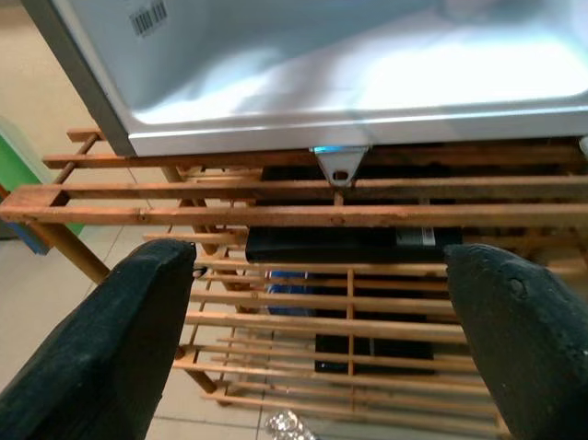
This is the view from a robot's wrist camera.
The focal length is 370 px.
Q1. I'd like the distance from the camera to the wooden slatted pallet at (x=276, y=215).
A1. about 281mm

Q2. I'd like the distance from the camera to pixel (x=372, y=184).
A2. about 286mm

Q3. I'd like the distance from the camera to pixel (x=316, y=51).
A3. about 355mm

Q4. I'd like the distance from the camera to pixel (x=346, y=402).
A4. about 773mm

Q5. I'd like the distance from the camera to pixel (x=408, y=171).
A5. about 316mm

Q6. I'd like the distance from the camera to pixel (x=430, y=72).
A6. about 297mm

